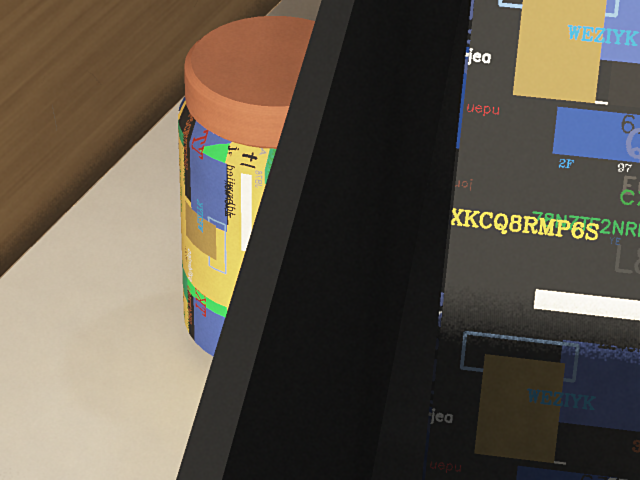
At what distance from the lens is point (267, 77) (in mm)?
573

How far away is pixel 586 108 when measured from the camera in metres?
0.477

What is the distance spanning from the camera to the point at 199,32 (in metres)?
1.041

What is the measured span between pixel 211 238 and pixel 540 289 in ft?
0.461

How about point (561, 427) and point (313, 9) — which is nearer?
point (561, 427)

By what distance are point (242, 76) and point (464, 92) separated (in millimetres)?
110

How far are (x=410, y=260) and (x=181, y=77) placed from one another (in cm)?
40.5

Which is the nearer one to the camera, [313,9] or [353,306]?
[353,306]

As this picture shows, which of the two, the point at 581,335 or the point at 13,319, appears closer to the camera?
the point at 581,335

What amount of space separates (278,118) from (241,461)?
0.903 ft

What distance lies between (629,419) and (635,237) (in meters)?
0.047

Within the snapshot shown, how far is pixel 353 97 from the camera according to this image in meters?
0.403

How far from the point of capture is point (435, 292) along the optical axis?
656 millimetres

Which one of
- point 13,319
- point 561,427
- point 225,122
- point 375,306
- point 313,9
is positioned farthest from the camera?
point 313,9

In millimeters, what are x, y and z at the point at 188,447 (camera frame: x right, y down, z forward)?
(-19, 30, 281)

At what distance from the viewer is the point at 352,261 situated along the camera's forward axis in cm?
44.2

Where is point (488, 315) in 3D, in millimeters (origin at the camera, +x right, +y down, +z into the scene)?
(43, 19, 488)

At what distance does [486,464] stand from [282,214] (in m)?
0.185

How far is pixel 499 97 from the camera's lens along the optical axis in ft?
1.574

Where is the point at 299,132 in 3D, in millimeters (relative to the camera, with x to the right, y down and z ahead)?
(-4, -19, 347)

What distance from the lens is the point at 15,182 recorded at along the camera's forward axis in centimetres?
90.5

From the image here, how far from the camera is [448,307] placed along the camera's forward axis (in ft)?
1.604

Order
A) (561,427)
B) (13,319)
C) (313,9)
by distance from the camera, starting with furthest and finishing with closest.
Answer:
(313,9)
(13,319)
(561,427)
